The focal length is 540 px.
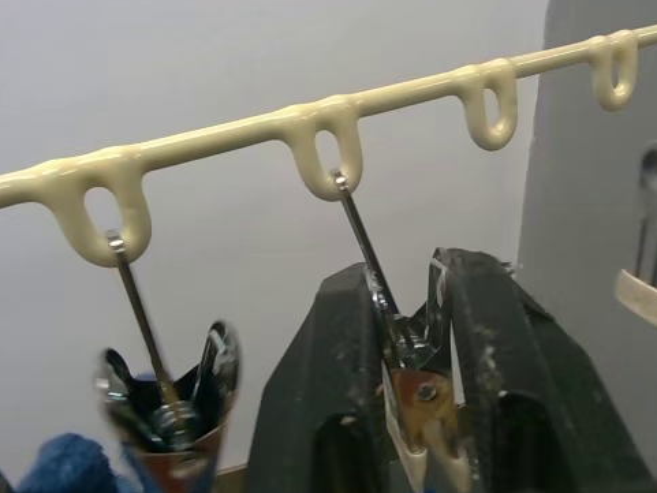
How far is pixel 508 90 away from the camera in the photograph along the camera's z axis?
5.56 inches

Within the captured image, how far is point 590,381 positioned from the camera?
0.224 ft

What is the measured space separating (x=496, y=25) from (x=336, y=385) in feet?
2.67

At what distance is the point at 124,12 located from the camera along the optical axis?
2.112 feet

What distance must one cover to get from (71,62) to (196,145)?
0.63m

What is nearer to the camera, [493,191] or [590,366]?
[590,366]

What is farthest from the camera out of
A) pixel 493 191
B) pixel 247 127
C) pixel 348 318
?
pixel 493 191

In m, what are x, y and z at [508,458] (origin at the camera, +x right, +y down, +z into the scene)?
(0.022, 0.026, 0.064)

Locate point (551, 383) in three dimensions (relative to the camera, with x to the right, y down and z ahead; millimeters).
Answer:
(28, 17, 65)

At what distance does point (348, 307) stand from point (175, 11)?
0.67 meters

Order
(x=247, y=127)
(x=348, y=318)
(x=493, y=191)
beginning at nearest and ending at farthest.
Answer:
(x=348, y=318)
(x=247, y=127)
(x=493, y=191)

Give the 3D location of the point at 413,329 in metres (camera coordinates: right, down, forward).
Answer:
(0.016, 0.016, 0.102)

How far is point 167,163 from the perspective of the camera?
118 mm

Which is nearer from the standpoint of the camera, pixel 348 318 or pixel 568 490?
pixel 568 490

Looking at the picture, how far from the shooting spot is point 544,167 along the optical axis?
2.610 ft

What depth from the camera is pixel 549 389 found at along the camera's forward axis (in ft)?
0.21

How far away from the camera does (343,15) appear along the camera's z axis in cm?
71.0

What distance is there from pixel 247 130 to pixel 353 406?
69 mm

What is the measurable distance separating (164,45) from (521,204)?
594mm

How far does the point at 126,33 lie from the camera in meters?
0.65

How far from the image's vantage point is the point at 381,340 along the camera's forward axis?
9.1 cm

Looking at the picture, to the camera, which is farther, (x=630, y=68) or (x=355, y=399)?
(x=630, y=68)
